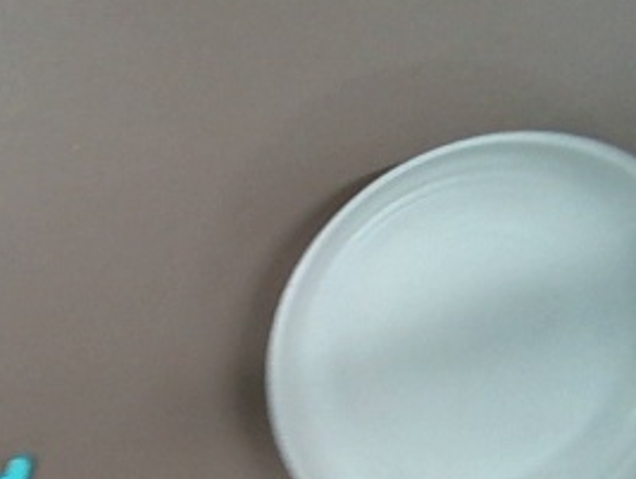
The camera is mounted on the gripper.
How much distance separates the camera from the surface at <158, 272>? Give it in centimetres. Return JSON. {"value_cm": 40.8}
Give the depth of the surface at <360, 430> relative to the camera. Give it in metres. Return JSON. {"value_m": 0.426}
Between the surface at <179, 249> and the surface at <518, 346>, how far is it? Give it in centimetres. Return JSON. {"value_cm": 15.8}
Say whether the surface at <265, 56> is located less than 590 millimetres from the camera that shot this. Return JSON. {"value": true}
